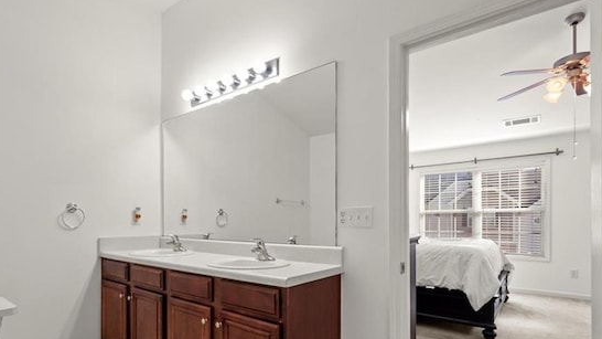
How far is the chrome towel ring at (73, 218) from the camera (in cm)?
258.4
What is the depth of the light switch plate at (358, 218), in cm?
188.3
